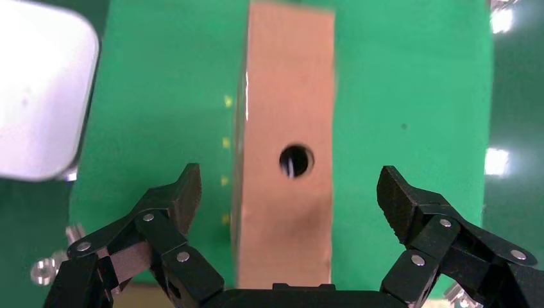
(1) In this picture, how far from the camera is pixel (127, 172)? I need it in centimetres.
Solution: 39.1 centimetres, roughly.
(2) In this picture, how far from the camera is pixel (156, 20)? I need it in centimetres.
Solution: 41.9 centimetres, roughly.
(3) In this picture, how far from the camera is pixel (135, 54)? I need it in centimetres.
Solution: 41.0 centimetres, roughly.
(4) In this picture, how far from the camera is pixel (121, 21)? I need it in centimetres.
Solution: 41.6 centimetres, roughly.
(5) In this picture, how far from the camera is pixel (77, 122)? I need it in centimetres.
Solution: 40.2 centimetres, roughly.
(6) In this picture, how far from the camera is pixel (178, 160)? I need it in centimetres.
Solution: 39.7 centimetres, roughly.
